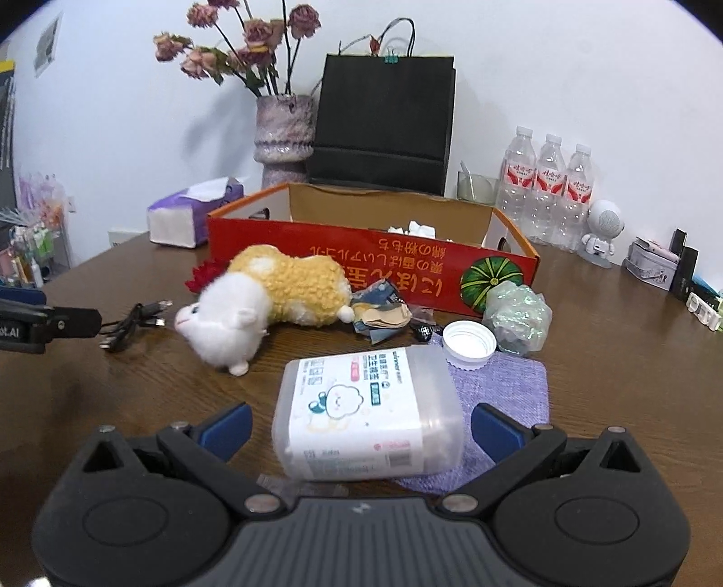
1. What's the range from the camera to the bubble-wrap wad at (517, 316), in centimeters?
~23.1 centimeters
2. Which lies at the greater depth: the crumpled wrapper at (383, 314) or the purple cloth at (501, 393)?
The crumpled wrapper
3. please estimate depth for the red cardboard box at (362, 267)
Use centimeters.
~30.4 centimeters
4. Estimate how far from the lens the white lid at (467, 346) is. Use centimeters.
~23.6 centimeters
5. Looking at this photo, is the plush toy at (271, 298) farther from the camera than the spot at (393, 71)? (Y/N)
N
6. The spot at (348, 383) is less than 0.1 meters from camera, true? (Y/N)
N
